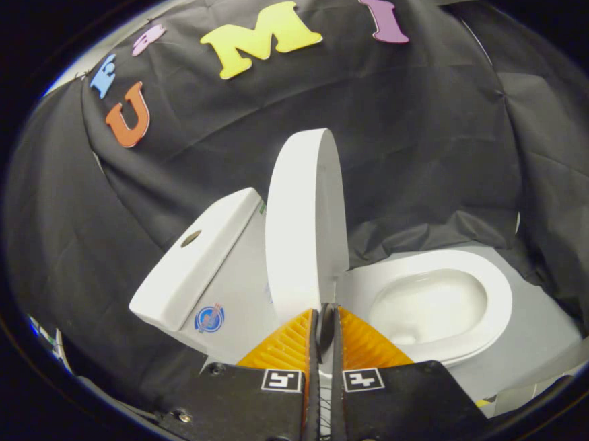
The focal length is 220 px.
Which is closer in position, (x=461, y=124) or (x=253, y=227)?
(x=253, y=227)

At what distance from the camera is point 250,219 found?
1.422 ft

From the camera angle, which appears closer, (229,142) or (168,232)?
(229,142)

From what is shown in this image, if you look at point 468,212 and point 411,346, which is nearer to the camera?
point 411,346

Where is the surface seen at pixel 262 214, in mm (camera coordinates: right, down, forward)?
(-74, -15, 491)

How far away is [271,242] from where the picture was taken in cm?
13.7

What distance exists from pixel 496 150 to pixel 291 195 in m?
1.010

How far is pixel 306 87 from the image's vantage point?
653mm

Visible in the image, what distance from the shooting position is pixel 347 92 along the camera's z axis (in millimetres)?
659

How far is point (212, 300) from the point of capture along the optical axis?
0.269m

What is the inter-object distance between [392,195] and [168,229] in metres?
1.216

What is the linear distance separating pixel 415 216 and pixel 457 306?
0.703 meters

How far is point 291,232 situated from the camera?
0.441ft

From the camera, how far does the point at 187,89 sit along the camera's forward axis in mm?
639

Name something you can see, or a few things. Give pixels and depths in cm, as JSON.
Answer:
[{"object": "bowl", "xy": [429, 306], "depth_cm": 44.0}, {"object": "small round sticker", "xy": [209, 318], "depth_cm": 25.1}, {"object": "toilet lid", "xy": [303, 222], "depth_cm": 13.4}, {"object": "open seat", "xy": [500, 296], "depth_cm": 26.6}, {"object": "round flush button", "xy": [190, 237], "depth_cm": 37.0}]

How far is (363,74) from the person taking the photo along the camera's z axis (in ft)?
1.953

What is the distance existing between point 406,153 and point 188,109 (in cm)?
96.9

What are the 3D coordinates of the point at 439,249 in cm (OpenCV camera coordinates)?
(77.2, 17.6, 96.5)
